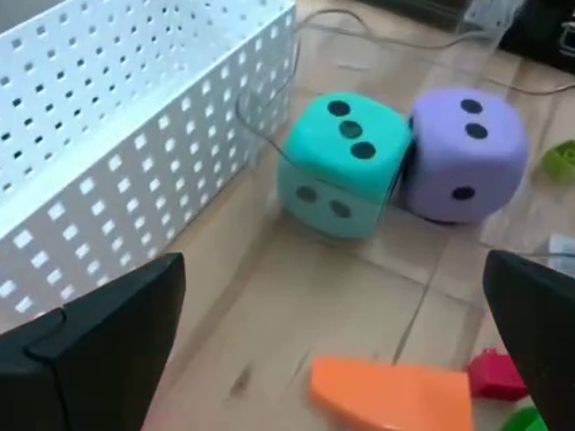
<question>To reach the orange block at (400, 398), does the small red block at (497, 383) need to go left or right, judging by the image?</question>
<answer>left</answer>
<question>Give the horizontal direction the purple die at (466, 169) has to move in to be centred in the image.</question>
<answer>left</answer>
<question>Relative to the white basket at (54, 148), which way is the purple die at (466, 169) in the photo: right or left?</question>
<answer>right</answer>
